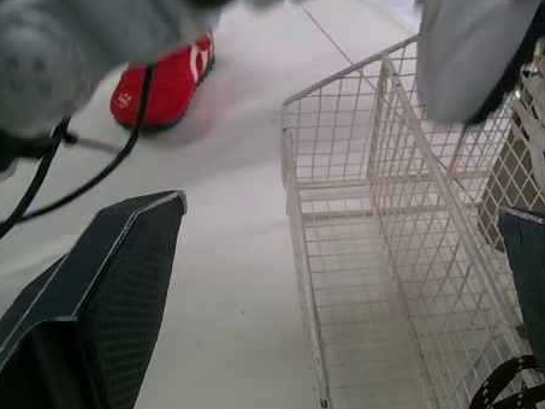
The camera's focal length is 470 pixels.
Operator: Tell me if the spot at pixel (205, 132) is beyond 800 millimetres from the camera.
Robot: no
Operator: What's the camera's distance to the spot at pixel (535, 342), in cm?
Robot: Close to 8.1 centimetres.
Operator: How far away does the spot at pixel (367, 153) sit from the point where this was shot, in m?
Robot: The camera is 0.406 metres from the spot at pixel (367, 153).
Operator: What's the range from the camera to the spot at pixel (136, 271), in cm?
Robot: I'd say 7.6 centimetres.
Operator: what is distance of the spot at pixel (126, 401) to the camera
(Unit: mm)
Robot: Somewhere near 73 millimetres.
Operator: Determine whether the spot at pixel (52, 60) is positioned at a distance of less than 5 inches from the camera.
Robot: no
